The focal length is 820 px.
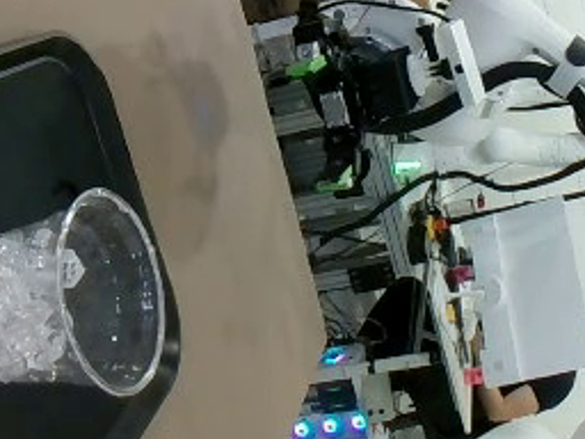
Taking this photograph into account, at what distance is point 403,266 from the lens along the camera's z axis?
2653mm

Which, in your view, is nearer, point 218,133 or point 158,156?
point 158,156

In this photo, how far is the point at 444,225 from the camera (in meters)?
3.033

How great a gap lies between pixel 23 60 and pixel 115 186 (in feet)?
0.418

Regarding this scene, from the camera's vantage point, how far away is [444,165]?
2.661 m

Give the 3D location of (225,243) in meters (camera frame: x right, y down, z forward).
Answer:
(-0.065, 0.023, 0.790)

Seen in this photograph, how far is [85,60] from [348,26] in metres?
0.265

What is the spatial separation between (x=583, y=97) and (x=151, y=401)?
20.44 inches

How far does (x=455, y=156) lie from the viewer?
263.9cm

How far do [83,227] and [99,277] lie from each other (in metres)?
0.033

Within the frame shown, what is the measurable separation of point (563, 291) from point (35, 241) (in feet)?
8.226

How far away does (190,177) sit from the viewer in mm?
731

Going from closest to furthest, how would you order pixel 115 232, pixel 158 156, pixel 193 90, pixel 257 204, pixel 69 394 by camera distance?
pixel 115 232
pixel 69 394
pixel 158 156
pixel 193 90
pixel 257 204

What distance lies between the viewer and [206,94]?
0.803m

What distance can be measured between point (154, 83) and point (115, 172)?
12.3cm

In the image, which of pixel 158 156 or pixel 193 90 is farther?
pixel 193 90

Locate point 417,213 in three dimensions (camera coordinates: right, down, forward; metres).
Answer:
(0.423, -0.021, 2.784)

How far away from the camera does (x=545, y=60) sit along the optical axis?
80.5 centimetres

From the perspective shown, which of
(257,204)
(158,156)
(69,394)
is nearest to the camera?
(69,394)

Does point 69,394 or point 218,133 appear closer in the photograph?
point 69,394

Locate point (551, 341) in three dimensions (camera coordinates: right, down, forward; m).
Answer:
(0.845, 0.398, 2.576)

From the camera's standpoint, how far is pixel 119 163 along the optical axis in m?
0.593

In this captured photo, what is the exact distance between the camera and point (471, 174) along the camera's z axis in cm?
266.8
